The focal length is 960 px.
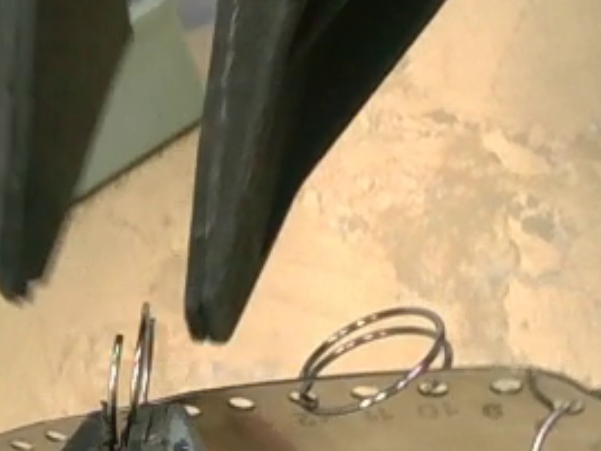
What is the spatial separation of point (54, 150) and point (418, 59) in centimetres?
54.9

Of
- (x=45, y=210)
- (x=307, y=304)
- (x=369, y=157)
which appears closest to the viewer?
(x=45, y=210)

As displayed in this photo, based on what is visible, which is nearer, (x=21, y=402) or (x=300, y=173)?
(x=300, y=173)

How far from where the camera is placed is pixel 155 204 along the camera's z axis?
642mm

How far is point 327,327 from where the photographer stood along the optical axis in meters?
0.522

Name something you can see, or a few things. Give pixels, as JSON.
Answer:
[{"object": "small split ring", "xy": [130, 365]}]

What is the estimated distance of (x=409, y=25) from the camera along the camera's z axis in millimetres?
157

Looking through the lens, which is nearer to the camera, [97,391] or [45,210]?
[45,210]

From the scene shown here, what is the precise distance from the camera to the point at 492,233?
1.742ft

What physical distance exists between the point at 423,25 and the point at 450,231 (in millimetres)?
387

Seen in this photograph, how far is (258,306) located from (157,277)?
0.080m

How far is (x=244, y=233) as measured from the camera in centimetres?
12.0

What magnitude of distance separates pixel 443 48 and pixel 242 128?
21.97 inches

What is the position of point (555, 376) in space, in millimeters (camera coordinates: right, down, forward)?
(115, 70, 453)

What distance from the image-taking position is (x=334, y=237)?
56.5 cm

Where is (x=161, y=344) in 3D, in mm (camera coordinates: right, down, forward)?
(-82, 70, 552)

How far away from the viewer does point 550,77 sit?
0.601 m

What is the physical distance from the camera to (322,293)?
0.539m
